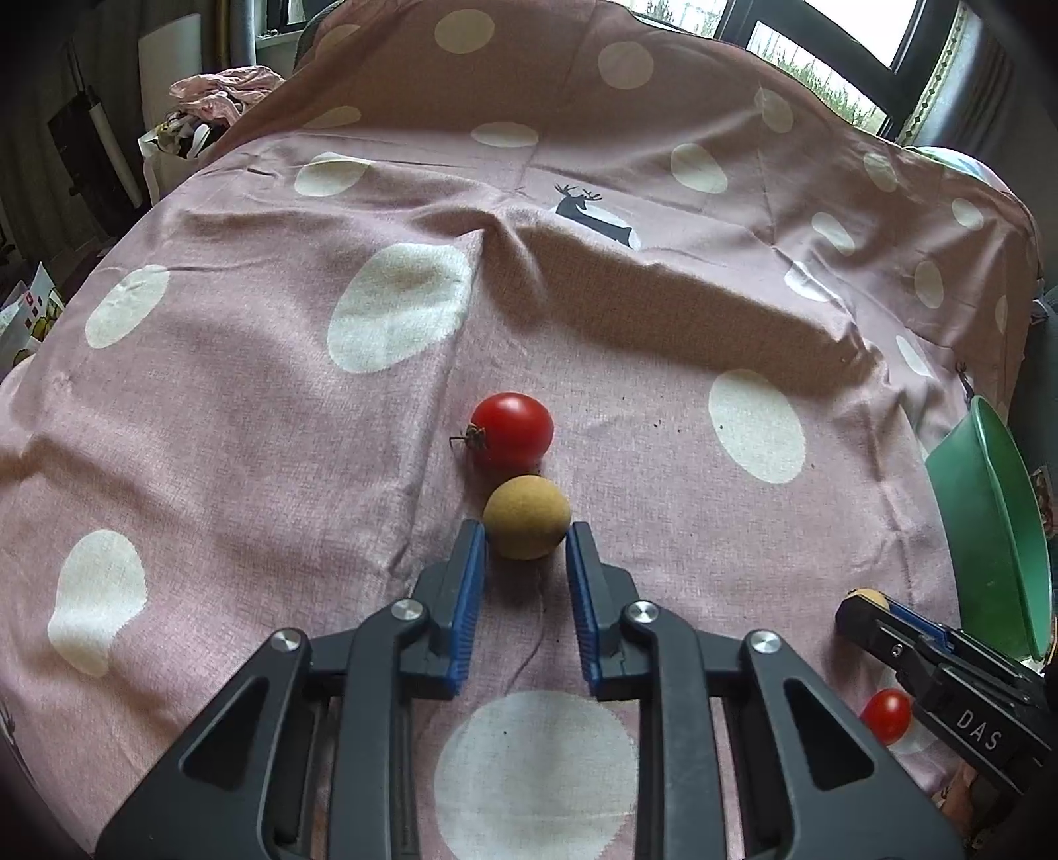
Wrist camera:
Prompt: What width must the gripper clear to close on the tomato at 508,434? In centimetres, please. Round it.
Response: 3

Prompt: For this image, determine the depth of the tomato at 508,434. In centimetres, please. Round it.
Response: 13

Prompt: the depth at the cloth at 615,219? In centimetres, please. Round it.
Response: 27

